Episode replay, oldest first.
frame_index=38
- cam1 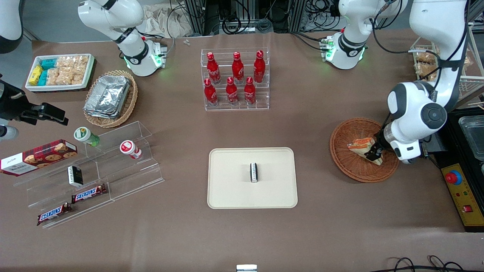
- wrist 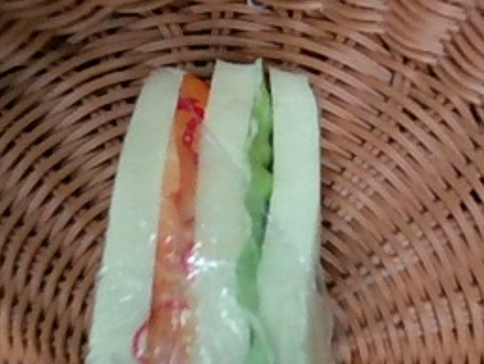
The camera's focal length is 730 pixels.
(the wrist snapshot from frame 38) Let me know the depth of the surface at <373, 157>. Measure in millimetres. About 213 millimetres
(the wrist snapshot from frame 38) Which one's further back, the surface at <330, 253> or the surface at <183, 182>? The surface at <330, 253>
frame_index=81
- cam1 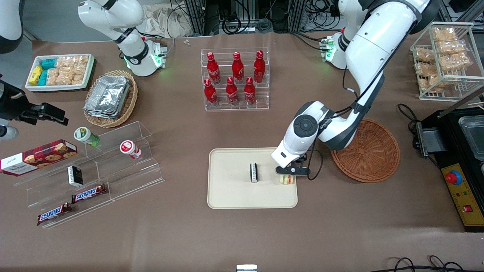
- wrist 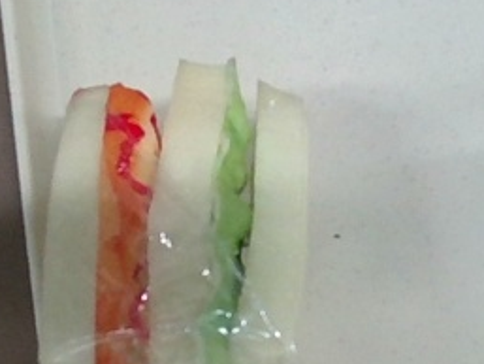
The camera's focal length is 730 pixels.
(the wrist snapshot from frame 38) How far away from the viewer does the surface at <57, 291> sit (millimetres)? About 234 millimetres
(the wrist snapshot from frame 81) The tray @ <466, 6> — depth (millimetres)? About 199 millimetres
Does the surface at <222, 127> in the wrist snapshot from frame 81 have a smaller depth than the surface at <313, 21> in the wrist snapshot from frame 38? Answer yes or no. Yes
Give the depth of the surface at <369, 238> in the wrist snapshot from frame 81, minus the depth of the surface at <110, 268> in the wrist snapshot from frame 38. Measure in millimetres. 35 millimetres
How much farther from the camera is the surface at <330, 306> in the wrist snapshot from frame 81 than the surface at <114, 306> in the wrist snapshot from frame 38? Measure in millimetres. 42 millimetres
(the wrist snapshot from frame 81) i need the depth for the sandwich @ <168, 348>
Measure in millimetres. About 118 millimetres
